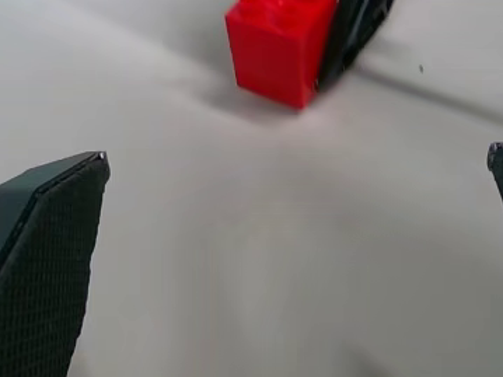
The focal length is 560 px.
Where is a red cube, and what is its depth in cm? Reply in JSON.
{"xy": [278, 24], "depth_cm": 19.7}
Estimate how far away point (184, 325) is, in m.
0.156
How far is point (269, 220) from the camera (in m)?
0.182
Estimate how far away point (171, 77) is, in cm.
24.7
